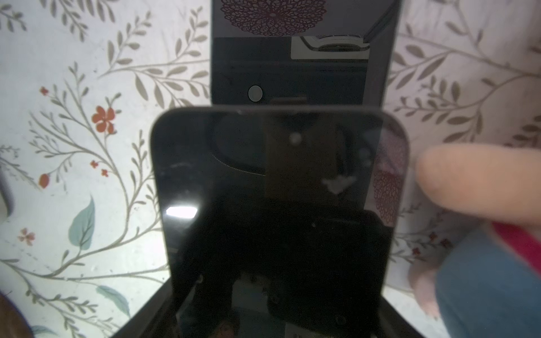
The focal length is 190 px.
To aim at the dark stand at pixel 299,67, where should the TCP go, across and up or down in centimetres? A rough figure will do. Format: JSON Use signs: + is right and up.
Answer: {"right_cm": 1, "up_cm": 9}
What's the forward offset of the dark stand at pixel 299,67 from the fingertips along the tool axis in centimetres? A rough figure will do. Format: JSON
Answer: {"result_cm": 2}
